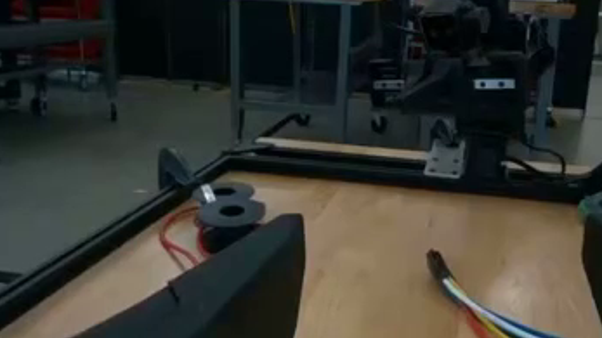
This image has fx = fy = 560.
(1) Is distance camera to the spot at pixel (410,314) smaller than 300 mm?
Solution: Nope.
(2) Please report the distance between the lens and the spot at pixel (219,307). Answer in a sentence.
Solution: The estimated depth of the spot at pixel (219,307) from the camera is 72 mm.
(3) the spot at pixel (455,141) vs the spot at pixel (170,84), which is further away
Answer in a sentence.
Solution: Measured from the camera, the farther of the spot at pixel (455,141) and the spot at pixel (170,84) is the spot at pixel (170,84).
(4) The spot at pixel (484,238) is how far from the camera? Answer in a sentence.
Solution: The spot at pixel (484,238) has a depth from the camera of 604 mm.
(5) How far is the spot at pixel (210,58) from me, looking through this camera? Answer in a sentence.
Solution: From the viewpoint of this photo, the spot at pixel (210,58) is 4697 mm away.
